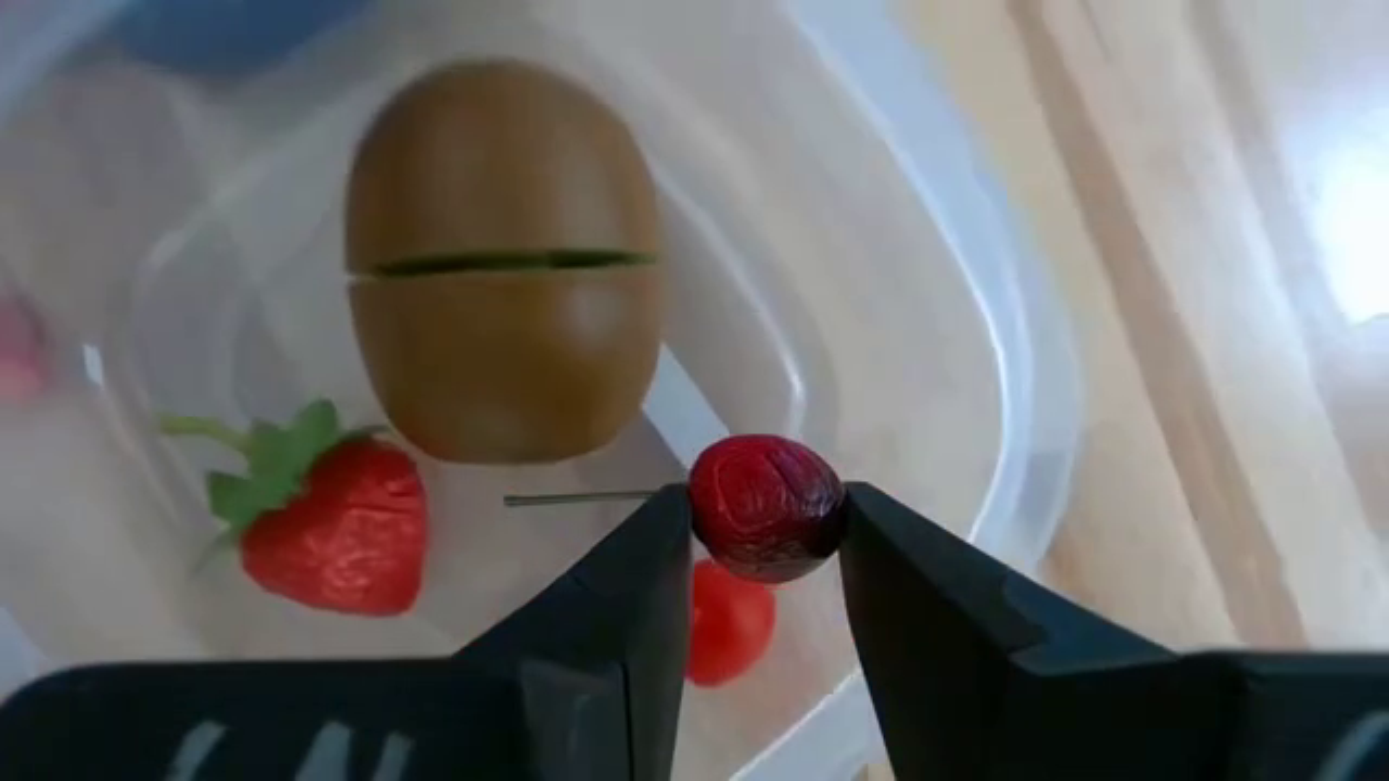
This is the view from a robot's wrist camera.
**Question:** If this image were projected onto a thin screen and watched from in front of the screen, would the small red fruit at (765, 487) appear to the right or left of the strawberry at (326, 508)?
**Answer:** Right.

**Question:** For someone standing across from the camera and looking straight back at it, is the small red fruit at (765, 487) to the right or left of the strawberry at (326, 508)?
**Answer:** Left.

